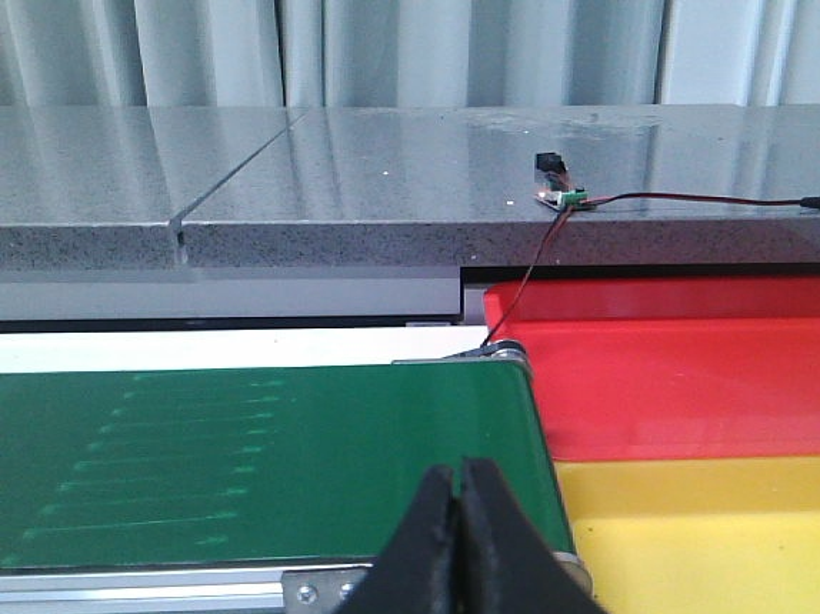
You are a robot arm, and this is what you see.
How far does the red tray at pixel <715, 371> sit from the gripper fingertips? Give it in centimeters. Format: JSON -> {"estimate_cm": 43.7}
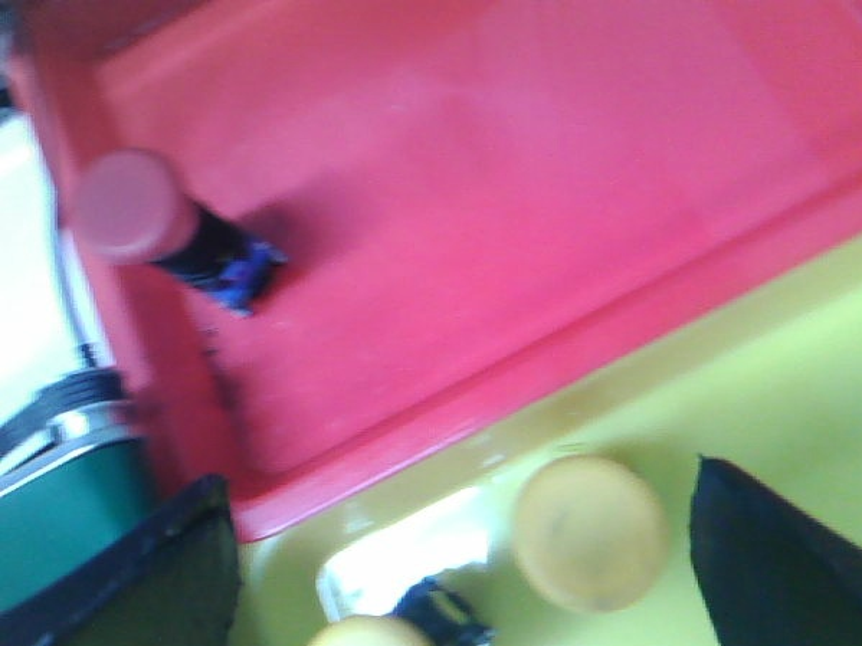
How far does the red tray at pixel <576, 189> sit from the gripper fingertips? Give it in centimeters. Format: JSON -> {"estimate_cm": 18.4}
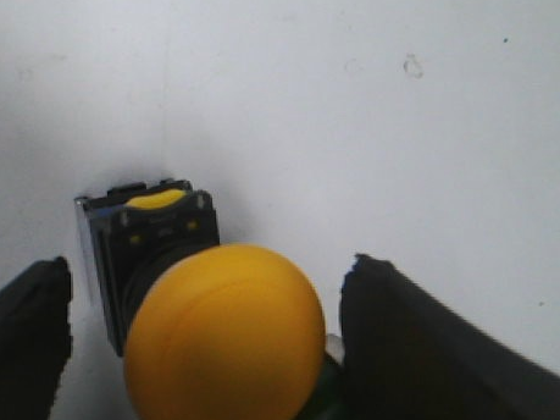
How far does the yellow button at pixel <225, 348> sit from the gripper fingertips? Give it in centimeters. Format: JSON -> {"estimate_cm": 1.1}
